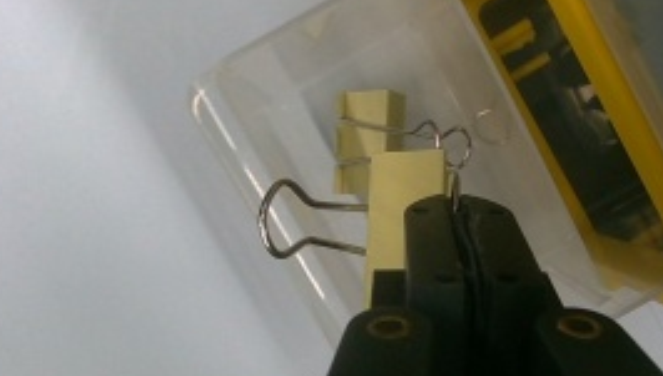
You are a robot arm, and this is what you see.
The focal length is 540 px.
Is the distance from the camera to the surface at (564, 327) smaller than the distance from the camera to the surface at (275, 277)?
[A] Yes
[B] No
A
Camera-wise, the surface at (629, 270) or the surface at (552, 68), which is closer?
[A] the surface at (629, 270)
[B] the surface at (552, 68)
A
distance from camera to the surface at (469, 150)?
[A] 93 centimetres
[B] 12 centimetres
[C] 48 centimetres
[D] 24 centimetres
D
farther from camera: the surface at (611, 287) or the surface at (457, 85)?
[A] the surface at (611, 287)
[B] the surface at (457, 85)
B
